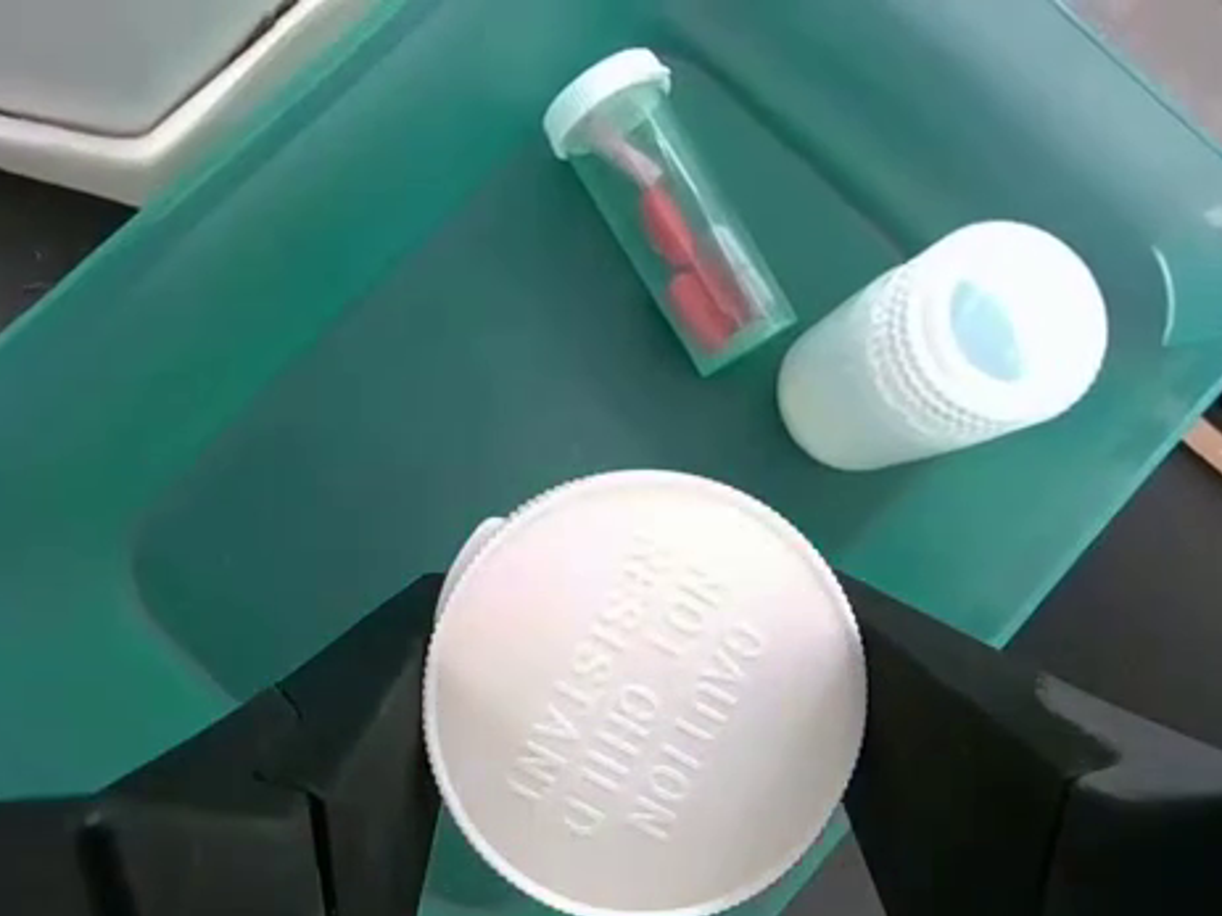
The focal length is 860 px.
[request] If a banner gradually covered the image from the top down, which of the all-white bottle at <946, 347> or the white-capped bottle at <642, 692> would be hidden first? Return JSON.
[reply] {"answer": "the all-white bottle"}
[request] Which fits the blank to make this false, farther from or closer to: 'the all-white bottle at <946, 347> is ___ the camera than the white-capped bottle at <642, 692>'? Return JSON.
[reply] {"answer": "closer to"}
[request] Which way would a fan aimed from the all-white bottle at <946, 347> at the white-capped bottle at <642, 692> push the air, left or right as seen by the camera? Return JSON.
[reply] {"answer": "left"}
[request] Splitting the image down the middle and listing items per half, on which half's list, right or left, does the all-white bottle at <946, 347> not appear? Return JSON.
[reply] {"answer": "left"}
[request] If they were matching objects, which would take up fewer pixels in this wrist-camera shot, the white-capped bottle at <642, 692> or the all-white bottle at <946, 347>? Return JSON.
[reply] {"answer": "the all-white bottle"}
